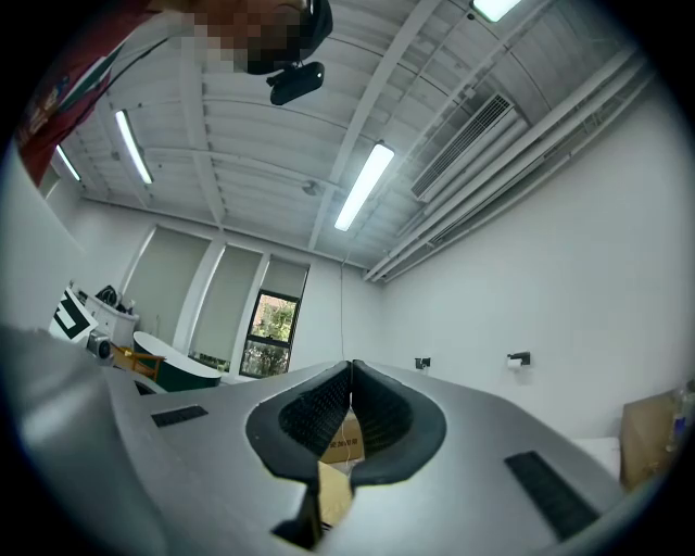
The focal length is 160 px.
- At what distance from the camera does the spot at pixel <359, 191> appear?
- The depth is 1.76m.
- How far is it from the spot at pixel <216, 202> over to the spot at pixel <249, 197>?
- Roughly 0.69m in a straight line.
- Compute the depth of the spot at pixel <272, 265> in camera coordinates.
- I'd say 3.30m.
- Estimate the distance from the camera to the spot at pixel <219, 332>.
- The camera is 2.49m from the spot at pixel <219, 332>.
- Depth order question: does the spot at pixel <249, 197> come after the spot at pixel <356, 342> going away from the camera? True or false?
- False
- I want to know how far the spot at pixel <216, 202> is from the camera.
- It's 2.33m away.
